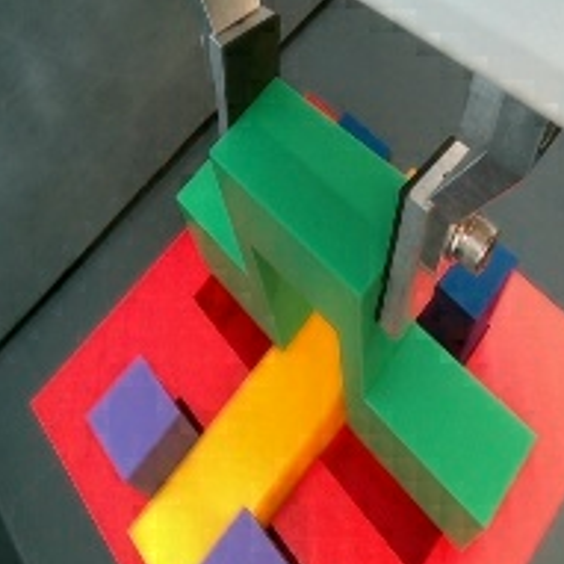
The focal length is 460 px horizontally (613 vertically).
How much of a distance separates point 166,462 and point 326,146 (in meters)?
0.125

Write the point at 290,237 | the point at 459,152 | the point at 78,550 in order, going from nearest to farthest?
the point at 459,152
the point at 290,237
the point at 78,550

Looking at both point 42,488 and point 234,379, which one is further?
point 42,488

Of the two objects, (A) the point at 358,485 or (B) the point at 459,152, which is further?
(A) the point at 358,485

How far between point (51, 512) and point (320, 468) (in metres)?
0.185

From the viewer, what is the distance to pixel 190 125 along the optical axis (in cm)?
38.9

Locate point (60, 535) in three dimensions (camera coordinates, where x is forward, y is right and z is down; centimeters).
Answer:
(28.6, -14.0, 12.1)

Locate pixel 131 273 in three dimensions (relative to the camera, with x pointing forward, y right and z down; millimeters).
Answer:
(356, -115, -5)

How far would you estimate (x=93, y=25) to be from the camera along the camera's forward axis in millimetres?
351

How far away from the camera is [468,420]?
16.6 cm

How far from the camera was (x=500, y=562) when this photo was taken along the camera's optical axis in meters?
0.200

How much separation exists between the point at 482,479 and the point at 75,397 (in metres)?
0.214

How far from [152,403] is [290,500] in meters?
0.079

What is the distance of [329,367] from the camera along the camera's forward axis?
0.714ft

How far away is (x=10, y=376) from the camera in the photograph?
336mm

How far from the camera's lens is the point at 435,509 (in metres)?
0.183

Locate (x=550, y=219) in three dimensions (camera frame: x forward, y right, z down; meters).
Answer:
(0.323, 0.190, -0.033)

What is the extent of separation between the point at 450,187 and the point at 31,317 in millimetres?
341

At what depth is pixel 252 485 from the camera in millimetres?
202

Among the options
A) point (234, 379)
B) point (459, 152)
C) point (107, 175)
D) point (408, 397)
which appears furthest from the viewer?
point (107, 175)

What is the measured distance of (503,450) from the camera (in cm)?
16.0

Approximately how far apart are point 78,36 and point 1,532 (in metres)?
0.263

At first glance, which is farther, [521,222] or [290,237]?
[521,222]
